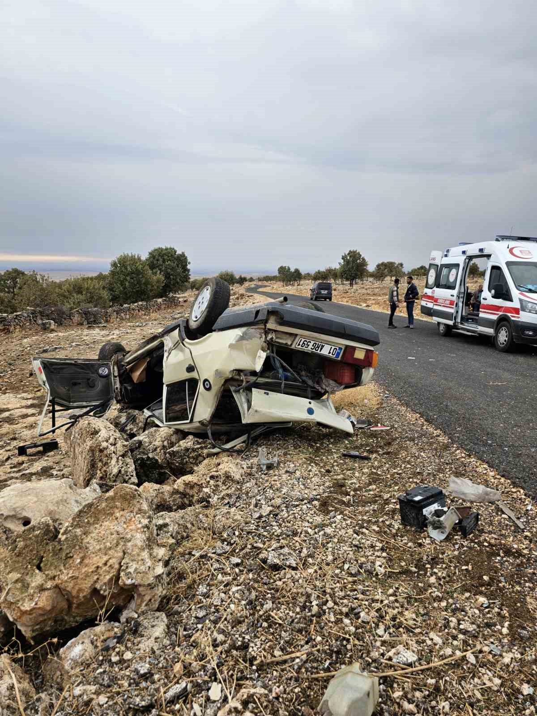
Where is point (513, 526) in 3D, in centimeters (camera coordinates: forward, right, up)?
(266, 159, -109)

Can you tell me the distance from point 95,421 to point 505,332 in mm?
9863

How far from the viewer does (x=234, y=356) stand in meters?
3.89

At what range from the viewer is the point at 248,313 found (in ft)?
12.8

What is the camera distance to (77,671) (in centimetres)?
169

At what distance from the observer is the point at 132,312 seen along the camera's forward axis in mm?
23078

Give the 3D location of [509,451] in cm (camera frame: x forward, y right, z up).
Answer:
(391, 230, -89)

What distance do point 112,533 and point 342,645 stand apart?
121 centimetres

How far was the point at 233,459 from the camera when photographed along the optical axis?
3787mm

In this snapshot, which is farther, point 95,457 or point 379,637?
point 95,457

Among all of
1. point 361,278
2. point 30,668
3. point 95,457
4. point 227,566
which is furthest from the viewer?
point 361,278

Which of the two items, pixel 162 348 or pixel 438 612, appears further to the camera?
pixel 162 348

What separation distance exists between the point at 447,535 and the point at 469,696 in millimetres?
1042

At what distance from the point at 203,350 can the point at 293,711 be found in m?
3.07

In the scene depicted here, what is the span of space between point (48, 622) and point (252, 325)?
261cm

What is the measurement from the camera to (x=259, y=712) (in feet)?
4.99

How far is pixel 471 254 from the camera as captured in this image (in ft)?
39.1

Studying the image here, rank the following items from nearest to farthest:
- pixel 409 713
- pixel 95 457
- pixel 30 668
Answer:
1. pixel 409 713
2. pixel 30 668
3. pixel 95 457

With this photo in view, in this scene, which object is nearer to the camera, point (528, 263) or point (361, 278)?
point (528, 263)

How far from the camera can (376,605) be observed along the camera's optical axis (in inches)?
79.0

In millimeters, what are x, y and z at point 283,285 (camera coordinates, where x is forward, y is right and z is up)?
(79000, 2889, 14012)

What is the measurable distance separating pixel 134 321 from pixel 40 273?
1186 cm

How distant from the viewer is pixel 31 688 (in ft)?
5.48
